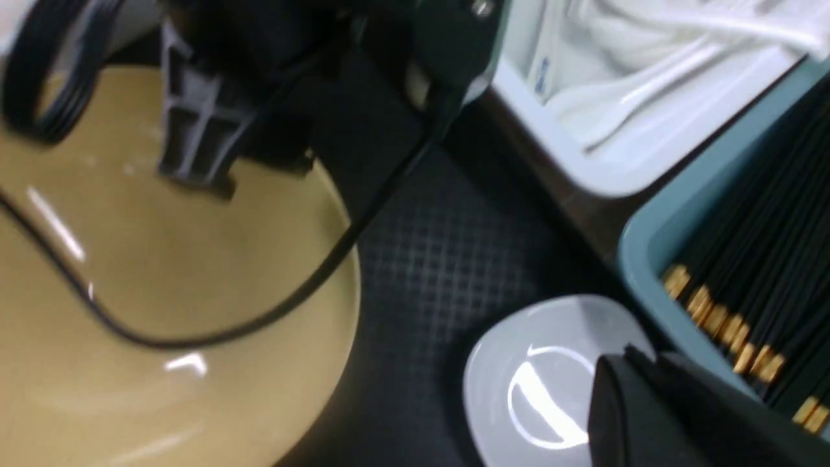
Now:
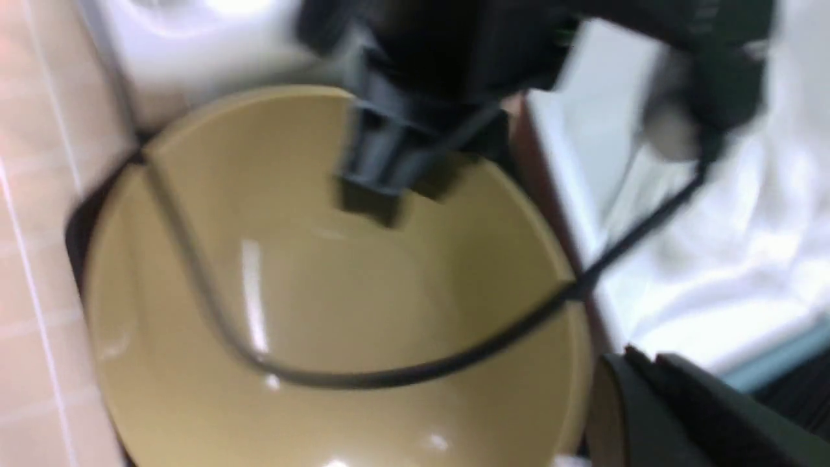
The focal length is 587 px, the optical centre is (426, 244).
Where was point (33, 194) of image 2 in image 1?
out of view
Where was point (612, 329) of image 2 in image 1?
[551, 139]
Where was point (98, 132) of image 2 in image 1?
out of view
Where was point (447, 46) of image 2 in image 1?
moved
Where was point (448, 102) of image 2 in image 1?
moved
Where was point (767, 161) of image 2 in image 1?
out of view
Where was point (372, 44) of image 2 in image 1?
moved
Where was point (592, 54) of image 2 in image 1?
out of view
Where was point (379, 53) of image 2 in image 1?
moved
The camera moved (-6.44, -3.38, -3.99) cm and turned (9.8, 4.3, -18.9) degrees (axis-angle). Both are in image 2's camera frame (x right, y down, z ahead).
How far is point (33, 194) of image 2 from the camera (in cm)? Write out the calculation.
In image 1: out of view, so can't triangulate
Depth by eye: about 36.3 cm
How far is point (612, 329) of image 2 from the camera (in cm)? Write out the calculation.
In image 1: (551, 139)
Lens distortion: small
With the camera's turn undone = (551, 139) rotated by (-9.8, -4.3, 18.9) degrees = (516, 277)
Shift in x = 516 - 612 = -96 px
Pixels from centre = 516 - 426 = 90 px
Depth = (focal length * move right - pixels from centre * move ahead) / shift = (587 * (-6.44) - 90 * (-3.99)) / (-96) = (-3780.28 - (-359.1)) / (-96) = -3421.18 / (-96) = 35.6 cm
